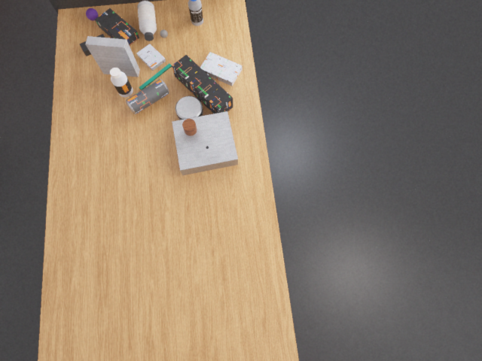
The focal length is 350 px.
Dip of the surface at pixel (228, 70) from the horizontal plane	0 deg
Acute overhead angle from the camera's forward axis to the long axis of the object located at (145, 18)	11 deg
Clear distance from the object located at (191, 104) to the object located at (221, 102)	1.0 cm
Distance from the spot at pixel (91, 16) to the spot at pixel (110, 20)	7.5 cm
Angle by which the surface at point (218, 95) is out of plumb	90 deg
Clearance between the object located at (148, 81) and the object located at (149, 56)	1.9 cm
